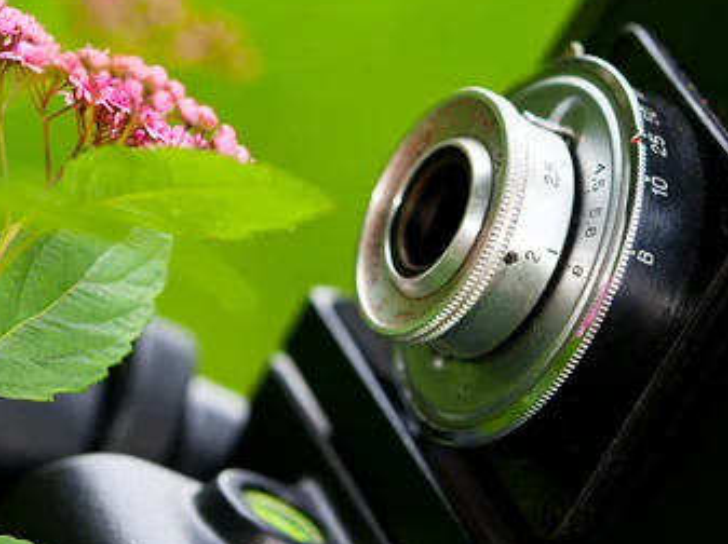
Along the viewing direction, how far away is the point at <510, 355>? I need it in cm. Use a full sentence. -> The estimated depth of the point at <510, 355> from the camera is 32.1 cm.
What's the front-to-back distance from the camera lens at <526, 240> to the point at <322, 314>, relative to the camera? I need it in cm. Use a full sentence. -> From the viewpoint, the point at <322, 314> is farther than the camera lens at <526, 240> by approximately 5.2 cm.
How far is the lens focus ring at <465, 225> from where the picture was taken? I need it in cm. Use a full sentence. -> In this image, the depth of the lens focus ring at <465, 225> is roughly 31.4 cm.
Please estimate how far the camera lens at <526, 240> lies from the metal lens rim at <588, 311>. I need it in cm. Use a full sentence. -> Going straight from the camera lens at <526, 240> to the metal lens rim at <588, 311> covers 1.1 cm.
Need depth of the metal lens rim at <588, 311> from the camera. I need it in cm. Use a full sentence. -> From the viewpoint of this photo, the metal lens rim at <588, 311> is 31.0 cm away.
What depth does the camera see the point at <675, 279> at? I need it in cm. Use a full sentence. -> Along the camera's viewing axis, the point at <675, 279> is 31.4 cm out.
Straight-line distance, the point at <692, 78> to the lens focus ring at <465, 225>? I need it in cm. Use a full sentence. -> The distance separating the point at <692, 78> and the lens focus ring at <465, 225> is roughly 4.2 cm.
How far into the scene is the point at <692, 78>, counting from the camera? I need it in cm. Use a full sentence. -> The estimated depth of the point at <692, 78> from the camera is 33.8 cm.
